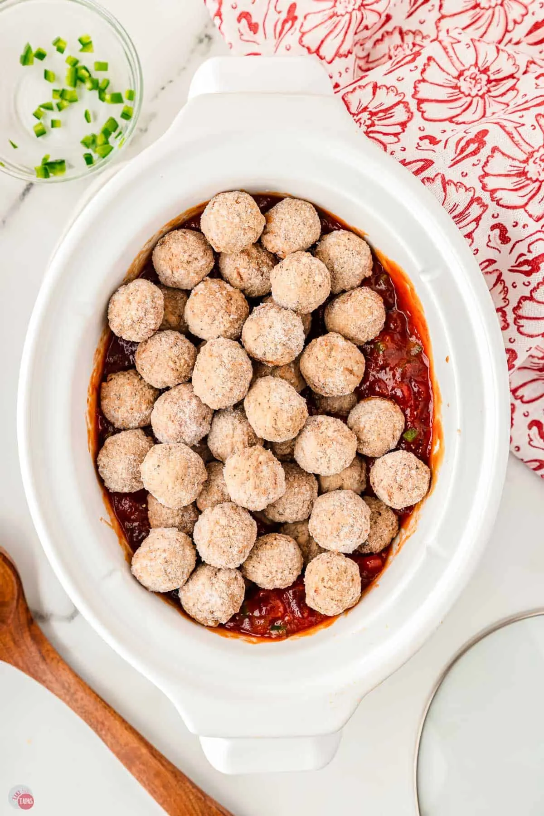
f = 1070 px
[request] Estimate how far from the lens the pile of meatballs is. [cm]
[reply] 55.4 cm
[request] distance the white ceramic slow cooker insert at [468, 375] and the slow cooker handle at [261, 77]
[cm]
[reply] 18.5 cm
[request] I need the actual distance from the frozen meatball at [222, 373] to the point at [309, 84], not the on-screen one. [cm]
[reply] 15.2 cm
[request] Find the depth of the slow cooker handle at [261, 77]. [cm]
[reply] 53.7 cm
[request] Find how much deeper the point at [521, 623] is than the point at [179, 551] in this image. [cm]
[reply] 12.1 cm
